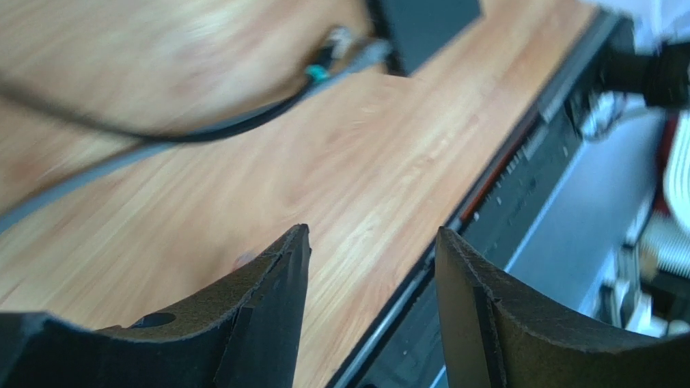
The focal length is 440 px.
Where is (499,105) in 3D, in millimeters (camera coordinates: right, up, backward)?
(163, 94, -457)

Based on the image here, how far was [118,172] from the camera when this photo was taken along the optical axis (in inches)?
9.36

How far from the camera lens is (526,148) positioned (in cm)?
51.4

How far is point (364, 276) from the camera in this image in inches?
15.32

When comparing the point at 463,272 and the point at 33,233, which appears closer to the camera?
the point at 463,272

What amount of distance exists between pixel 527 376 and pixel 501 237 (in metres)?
0.496

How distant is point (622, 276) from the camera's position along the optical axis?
92.3 centimetres

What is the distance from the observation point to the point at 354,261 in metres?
0.376

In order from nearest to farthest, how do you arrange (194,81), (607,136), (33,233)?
(33,233)
(194,81)
(607,136)

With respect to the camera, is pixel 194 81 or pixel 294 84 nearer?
pixel 194 81

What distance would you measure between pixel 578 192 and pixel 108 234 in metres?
0.641

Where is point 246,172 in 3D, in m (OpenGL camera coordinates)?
(-0.062, 0.014, -0.286)

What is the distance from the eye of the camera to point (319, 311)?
0.364 m

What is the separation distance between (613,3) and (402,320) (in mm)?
402

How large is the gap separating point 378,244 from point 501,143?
0.649ft

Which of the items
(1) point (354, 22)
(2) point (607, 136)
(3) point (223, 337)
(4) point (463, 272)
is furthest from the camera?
(2) point (607, 136)

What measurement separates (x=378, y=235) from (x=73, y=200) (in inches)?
9.03

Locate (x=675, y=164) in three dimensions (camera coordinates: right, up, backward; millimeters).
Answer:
(645, 58, -816)

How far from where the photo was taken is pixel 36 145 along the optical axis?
0.693 ft

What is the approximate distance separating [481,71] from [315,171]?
0.210m

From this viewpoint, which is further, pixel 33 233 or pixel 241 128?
pixel 241 128

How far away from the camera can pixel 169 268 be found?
0.886ft

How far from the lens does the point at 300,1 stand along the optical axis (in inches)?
10.91
